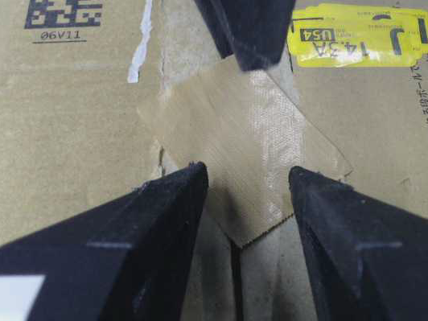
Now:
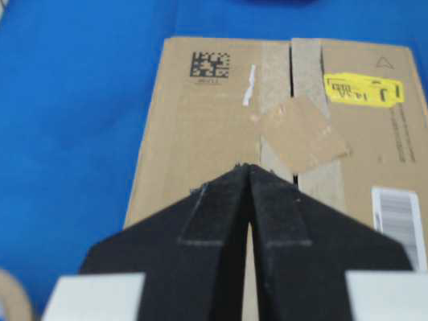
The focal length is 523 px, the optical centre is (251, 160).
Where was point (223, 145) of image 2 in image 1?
[83, 179]
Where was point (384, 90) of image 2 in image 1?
[399, 31]
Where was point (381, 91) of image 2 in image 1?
[393, 34]
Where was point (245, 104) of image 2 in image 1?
[132, 81]
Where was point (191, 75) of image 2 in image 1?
[28, 25]
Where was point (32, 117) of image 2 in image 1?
out of view
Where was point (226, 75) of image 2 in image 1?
[96, 20]
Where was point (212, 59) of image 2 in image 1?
out of view
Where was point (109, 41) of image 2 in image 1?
out of view
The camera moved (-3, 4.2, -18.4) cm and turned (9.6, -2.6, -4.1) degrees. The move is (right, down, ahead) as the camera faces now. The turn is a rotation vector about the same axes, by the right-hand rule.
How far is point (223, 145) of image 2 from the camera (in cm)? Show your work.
Match in image 1: (83, 179)
Lens distortion: small
Without the rotation = (83, 179) rotated by (-9.6, 2.6, 4.1) degrees = (102, 256)
Disparity in x = 102 - 223 = -121 px
Pixels from centre = 102 - 251 = -149 px
Depth = (focal length × move right - pixels from centre × move ahead) / disparity = (523 × (-3) - (-149) × (-18.4)) / (-121) = (-1569 - 2741.6) / (-121) = -4310.6 / (-121) = 35.6 cm
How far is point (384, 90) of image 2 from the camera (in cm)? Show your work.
Match in image 1: (399, 31)
Lens distortion: small
Without the rotation = (399, 31) rotated by (-9.6, 2.6, 4.1) degrees = (427, 131)
Disparity in x = 427 - 384 = 43 px
Pixels from centre = 427 - 251 = 176 px
Depth = (focal length × move right - pixels from centre × move ahead) / disparity = (523 × (-3) - 176 × (-18.4)) / 43 = (-1569 - (-3238.4)) / 43 = 1669.4 / 43 = 38.8 cm
